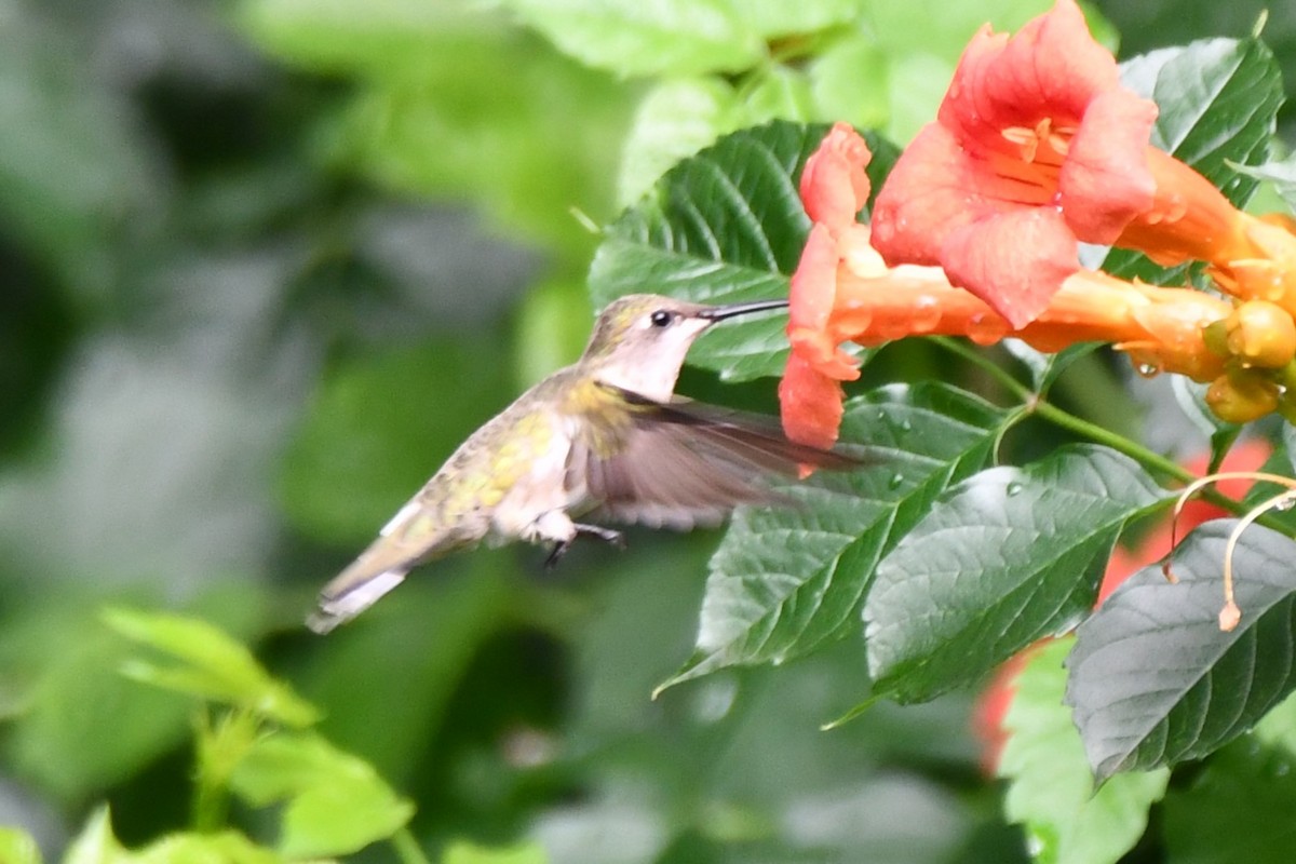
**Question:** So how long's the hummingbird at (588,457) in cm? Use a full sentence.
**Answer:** The length of the hummingbird at (588,457) is about 9.0 cm.

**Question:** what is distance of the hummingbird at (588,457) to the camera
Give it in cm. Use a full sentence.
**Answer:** From the lens, the hummingbird at (588,457) is about 35.7 cm away.

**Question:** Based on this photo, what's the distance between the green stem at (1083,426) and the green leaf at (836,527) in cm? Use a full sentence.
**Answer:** The green leaf at (836,527) lies at a distance from the green stem at (1083,426) of about 3.8 cm.

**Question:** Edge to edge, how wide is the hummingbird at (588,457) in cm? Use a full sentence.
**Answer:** Side to side, the width of the hummingbird at (588,457) is about 2.8 cm.

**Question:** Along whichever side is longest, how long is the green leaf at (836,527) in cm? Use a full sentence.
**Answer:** The actual length of the green leaf at (836,527) is close to 5.9 cm.

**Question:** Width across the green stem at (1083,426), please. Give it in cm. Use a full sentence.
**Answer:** The estimated width of the green stem at (1083,426) is 0.2 cm.

